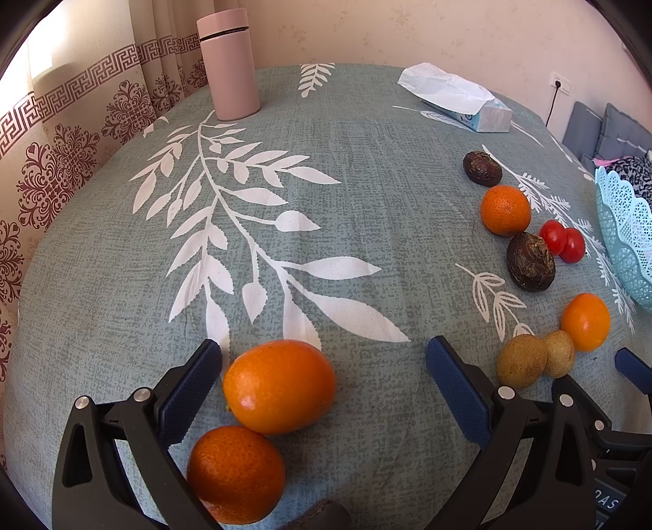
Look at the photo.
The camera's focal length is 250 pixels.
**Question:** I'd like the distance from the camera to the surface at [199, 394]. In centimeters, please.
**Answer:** About 8.1 cm

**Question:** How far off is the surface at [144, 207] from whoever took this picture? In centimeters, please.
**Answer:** About 17.2 cm

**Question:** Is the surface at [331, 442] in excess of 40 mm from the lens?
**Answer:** Yes

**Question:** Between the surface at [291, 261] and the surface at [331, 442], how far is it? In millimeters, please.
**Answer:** About 95 mm

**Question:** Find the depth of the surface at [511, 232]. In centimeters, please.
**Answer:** About 13.3 cm

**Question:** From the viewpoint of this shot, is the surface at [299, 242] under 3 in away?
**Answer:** No

